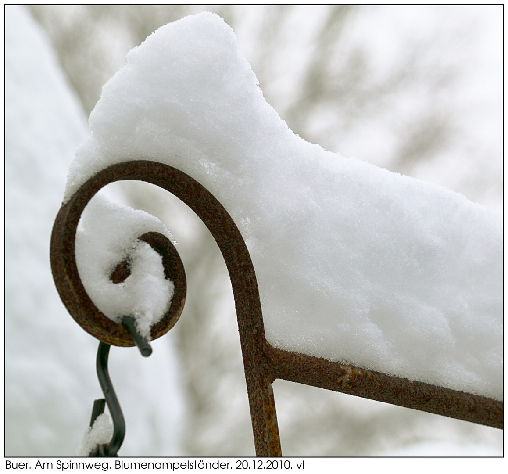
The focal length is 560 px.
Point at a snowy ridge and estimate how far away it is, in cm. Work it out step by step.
Pixel: (315, 217)
Endpoints: (123, 67), (501, 366)
Size in the image = sqrt((501 - 123)^2 + (366 - 67)^2) = 482 px
True size: about 23.6 cm
Distance = focal length * true size / size in the image = 560 * 23.6 / 482 = 27.4 cm
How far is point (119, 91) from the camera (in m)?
0.249
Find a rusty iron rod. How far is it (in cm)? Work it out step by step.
Pixel: (246, 312)
Endpoints: (63, 208), (502, 425)
Size in the image = sqrt((502 - 63)^2 + (425 - 208)^2) = 490 px
True size: about 22.4 cm
Distance = focal length * true size / size in the image = 560 * 22.4 / 490 = 25.6 cm
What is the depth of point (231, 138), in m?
0.262
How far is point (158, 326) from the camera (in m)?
0.241
